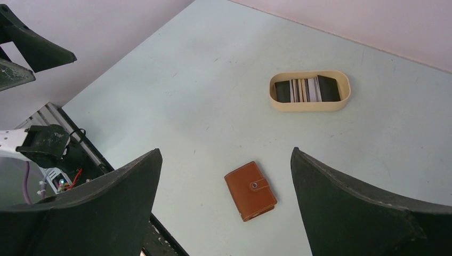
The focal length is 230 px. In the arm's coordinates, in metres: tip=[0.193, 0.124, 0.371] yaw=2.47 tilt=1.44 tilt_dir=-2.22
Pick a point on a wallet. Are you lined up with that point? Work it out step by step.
Wallet: pixel (253, 197)
Going straight down, the gripper lands at: (262, 230)
Gap right in the image ≈ -0.012 m
Gap up in the image ≈ 0.061 m
Image right, in the arm's axes = (cos(yaw), sin(yaw)) = (cos(2.47), sin(2.47)) = (-0.783, 0.622)
Image up, in the arm's axes = (-sin(yaw), cos(yaw)) = (-0.622, -0.783)
Move = gap right · image right + gap up · image up = -0.012 · (-0.783, 0.622) + 0.061 · (-0.622, -0.783) = (-0.029, -0.055) m
Goal = tip + move = (0.193, 0.124) + (-0.029, -0.055) = (0.164, 0.069) m
Distance to move = √((-0.029)² + (-0.055)²) = 0.062 m
Lined up (within 0.02 m)? 0.062 ≥ 0.02, so no
